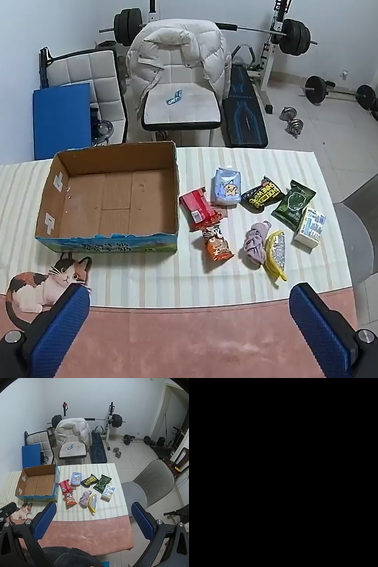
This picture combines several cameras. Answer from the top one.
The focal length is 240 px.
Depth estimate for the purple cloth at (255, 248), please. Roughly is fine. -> 541 millimetres
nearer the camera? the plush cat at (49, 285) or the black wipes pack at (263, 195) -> The plush cat
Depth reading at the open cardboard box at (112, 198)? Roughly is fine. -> 637 millimetres
